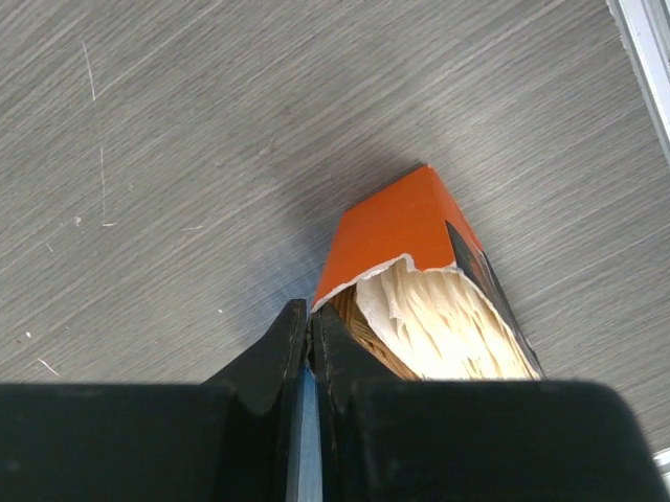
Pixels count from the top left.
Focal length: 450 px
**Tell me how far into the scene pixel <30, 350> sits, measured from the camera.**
Somewhere near 279 millimeters.

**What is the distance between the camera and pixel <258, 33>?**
About 224 millimeters.

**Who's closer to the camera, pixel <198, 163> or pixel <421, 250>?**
It looks like pixel <421, 250> is nearer.

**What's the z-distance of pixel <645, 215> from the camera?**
Its depth is about 258 millimeters.

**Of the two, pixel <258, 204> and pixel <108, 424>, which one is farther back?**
Probably pixel <258, 204>.

